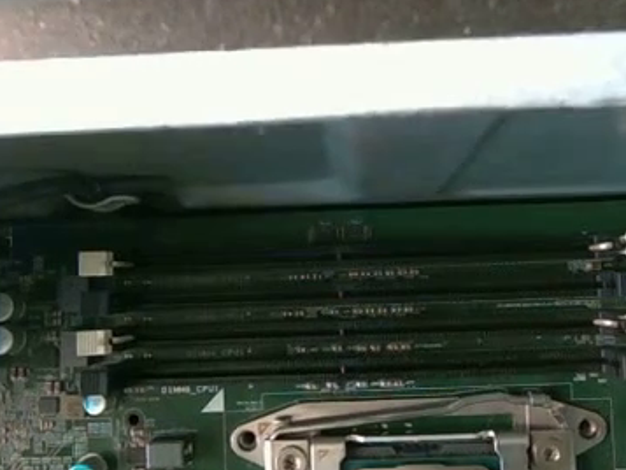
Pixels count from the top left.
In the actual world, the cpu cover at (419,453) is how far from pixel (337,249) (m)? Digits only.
0.059
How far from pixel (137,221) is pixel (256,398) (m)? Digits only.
0.060
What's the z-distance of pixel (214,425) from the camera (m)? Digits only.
0.195
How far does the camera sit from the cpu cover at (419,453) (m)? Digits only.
0.185
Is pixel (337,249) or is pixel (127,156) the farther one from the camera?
pixel (337,249)
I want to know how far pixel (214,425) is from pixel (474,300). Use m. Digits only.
0.080
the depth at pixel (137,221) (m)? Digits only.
0.200
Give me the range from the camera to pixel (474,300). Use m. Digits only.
0.189
